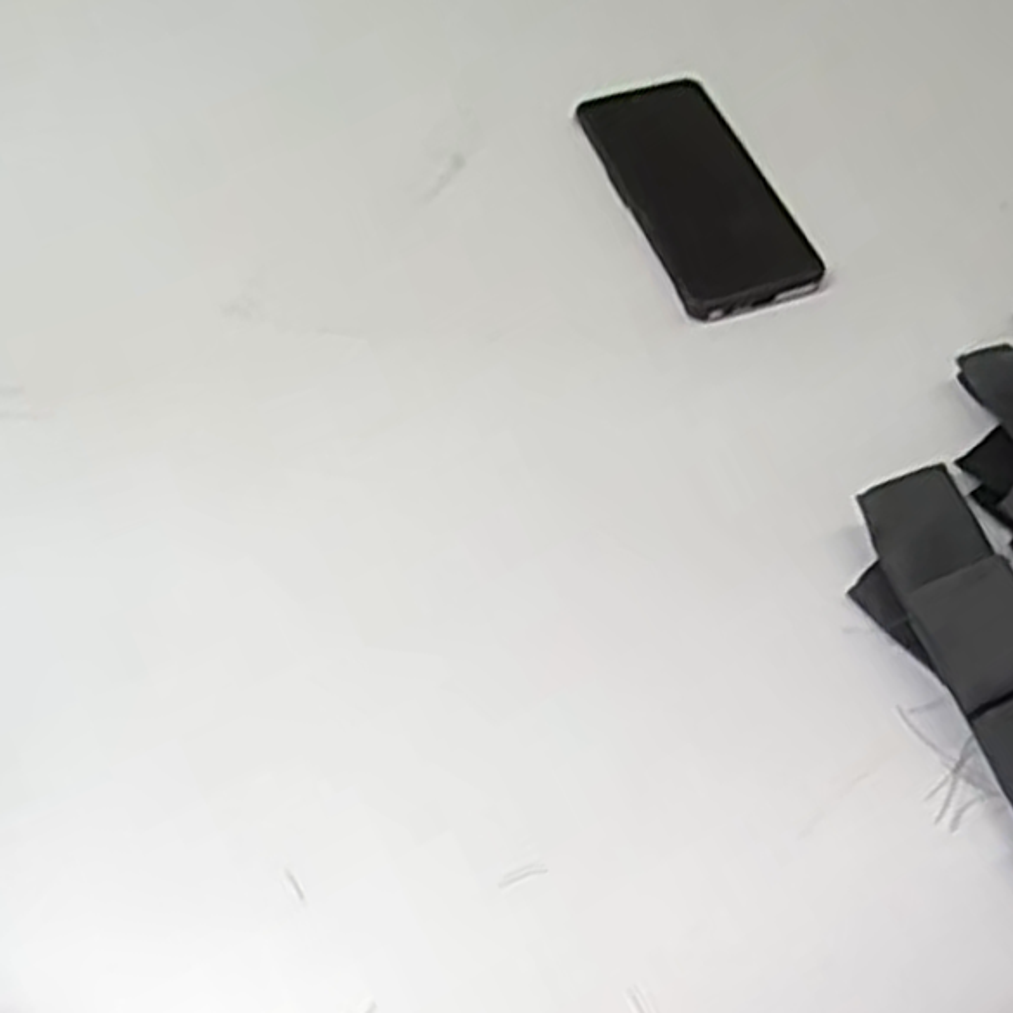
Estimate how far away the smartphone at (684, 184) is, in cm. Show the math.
Opposite edges: (638, 88), (765, 307)
True size parallel to the image plane ≈ 13.6 cm
Size in the image = √((765 - 638)² + (307 - 88)²) = 253 px
Focal length ≈ 1230 px
Depth = focal length · true size / size in the image = 1230 · 13.6 / 253 = 66.1 cm
